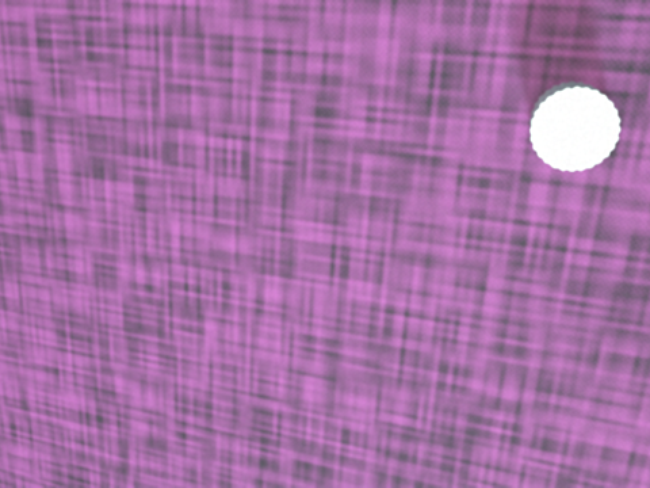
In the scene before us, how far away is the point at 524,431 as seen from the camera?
0.664 ft

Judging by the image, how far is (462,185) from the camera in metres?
0.186

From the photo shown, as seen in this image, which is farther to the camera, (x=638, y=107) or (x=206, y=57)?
(x=206, y=57)

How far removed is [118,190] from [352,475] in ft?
0.400

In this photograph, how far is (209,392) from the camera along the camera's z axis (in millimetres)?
231

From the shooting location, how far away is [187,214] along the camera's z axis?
0.212 m

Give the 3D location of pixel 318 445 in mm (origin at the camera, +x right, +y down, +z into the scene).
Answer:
(-2, 67, 225)

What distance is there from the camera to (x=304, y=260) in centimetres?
20.6

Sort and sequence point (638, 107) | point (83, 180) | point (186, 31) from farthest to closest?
point (83, 180) > point (186, 31) > point (638, 107)

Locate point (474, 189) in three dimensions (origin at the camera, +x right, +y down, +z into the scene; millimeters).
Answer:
(41, -15, 185)

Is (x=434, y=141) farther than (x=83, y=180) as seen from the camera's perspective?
No

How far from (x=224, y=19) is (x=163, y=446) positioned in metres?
0.151

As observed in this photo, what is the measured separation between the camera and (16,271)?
0.784 ft

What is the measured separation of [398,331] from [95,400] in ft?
0.393

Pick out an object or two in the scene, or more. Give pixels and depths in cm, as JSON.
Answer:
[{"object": "cap", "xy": [573, 126], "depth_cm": 15.6}]

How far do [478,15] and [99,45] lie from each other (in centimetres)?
11.3

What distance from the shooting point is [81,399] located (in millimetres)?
248

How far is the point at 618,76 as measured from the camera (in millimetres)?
167
